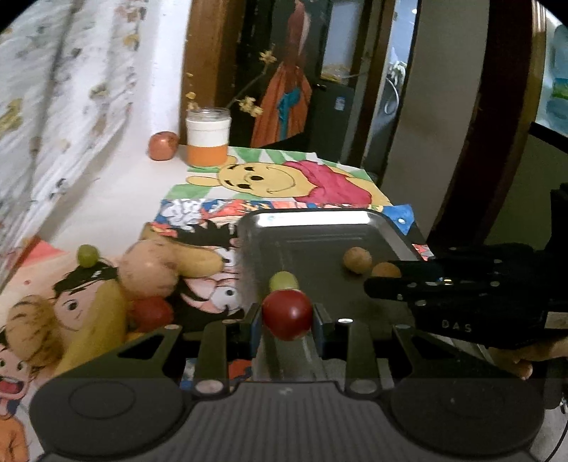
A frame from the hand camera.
**From the camera's point of view, how much farther is the surface at [418, 59] than the surface at [276, 173] in centimetres? Round it. Just the number.**
63

**Could you estimate how far the surface at [210, 347] is from the camera in centimetres? Round it. Just the number.**
8

**please estimate depth for the surface at [120, 198]
Report lengths in centimetres. Round it. Just the number.**
34

**Am I right that the surface at [116, 166] is closer to the camera than the surface at [77, 124], or not?**
nope

